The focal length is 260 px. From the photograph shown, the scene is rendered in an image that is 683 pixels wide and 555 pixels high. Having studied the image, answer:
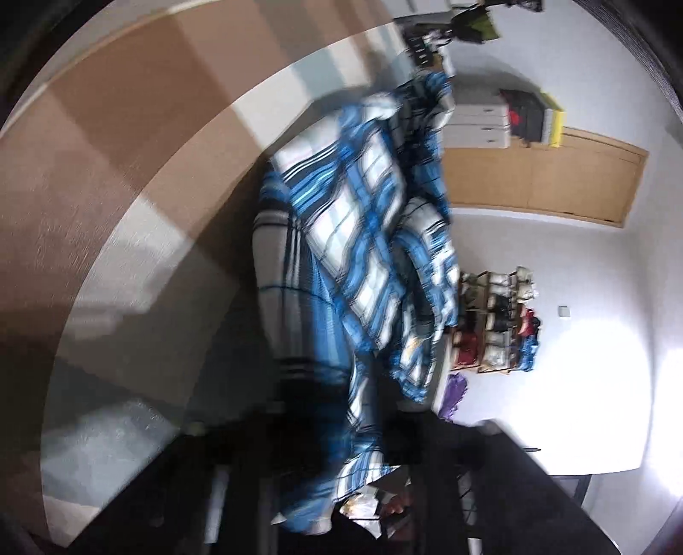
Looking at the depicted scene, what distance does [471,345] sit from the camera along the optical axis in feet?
5.292

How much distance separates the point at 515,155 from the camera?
1.586 metres

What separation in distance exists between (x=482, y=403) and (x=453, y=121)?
6.170 ft

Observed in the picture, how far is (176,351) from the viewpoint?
0.126 m

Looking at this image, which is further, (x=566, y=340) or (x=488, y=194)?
(x=488, y=194)

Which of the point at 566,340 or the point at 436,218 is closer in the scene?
the point at 436,218

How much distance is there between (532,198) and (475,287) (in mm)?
1133

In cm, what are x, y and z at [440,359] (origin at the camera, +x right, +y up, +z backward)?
(31.3, -20.6, -77.3)

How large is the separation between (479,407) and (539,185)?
6.339 feet

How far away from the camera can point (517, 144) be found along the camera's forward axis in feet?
4.887

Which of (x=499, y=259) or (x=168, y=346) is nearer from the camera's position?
(x=168, y=346)

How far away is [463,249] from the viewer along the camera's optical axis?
2.302 m

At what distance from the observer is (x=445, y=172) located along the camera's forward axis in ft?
6.790

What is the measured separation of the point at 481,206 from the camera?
2.243m

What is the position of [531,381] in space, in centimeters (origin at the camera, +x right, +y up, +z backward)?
(139.6, -64.0, -149.2)

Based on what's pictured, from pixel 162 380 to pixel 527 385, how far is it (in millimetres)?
2099

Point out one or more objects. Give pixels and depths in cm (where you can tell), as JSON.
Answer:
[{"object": "shoe rack", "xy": [495, 319], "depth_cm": 156.0}, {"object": "shirt", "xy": [363, 239]}, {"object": "brown floor", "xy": [106, 170]}]

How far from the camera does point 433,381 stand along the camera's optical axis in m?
0.742
